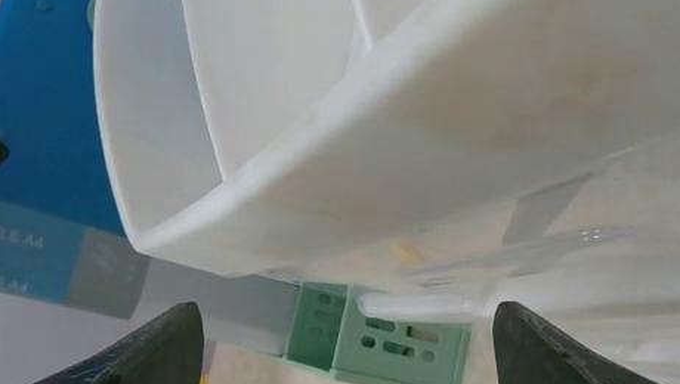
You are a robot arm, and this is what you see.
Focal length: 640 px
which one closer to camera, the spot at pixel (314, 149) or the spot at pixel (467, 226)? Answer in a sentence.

Pretty sure it's the spot at pixel (314, 149).

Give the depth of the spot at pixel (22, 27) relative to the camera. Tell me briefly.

Around 39.7 cm.

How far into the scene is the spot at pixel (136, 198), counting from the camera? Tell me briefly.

About 21.2 cm from the camera.

